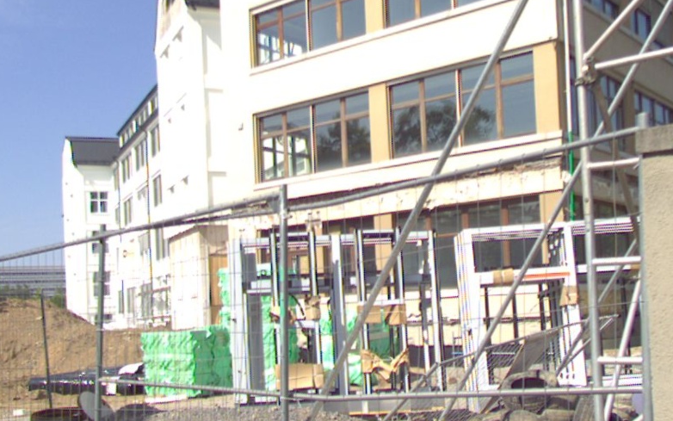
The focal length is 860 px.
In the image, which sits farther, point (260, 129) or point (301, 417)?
point (260, 129)

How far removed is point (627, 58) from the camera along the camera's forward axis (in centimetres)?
452

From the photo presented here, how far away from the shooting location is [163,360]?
677 inches

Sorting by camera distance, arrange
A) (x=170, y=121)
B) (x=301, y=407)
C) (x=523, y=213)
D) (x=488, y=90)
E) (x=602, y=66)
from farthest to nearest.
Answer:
(x=170, y=121)
(x=523, y=213)
(x=301, y=407)
(x=488, y=90)
(x=602, y=66)

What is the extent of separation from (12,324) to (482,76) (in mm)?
21554

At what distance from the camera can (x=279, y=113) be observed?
1236 inches

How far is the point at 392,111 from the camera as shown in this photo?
93.0ft

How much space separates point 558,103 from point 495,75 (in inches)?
816

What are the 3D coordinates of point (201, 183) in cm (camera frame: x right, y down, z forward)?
(-687, -128, 4381)

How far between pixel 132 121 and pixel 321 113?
48875 mm

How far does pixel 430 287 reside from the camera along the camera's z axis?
11.4 metres

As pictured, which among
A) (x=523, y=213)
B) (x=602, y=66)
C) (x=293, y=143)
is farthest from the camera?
(x=293, y=143)

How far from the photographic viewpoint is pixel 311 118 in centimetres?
3054

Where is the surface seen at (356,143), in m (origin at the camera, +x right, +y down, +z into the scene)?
(0.85, -2.72, 36.91)

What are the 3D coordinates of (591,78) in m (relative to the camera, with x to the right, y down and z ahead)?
(1.31, -0.65, 4.53)

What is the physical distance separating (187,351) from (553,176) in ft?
41.0

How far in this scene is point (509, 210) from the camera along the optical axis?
2565 centimetres

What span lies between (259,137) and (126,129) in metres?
50.7

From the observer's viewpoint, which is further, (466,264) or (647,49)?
(466,264)

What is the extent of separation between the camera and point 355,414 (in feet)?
35.3

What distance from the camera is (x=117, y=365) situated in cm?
1949

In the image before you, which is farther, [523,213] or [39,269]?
[523,213]

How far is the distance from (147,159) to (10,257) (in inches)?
2592
